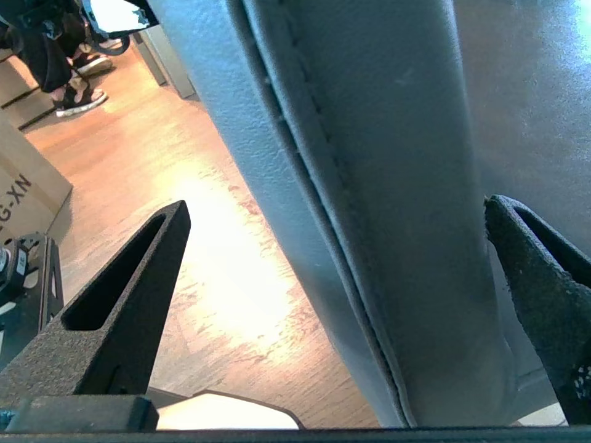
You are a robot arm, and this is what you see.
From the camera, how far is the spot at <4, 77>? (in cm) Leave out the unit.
228
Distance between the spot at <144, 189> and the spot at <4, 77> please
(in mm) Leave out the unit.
1623
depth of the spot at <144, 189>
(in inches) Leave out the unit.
55
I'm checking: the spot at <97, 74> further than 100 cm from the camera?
yep
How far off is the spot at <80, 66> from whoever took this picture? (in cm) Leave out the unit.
242
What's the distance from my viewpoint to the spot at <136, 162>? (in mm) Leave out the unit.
1541
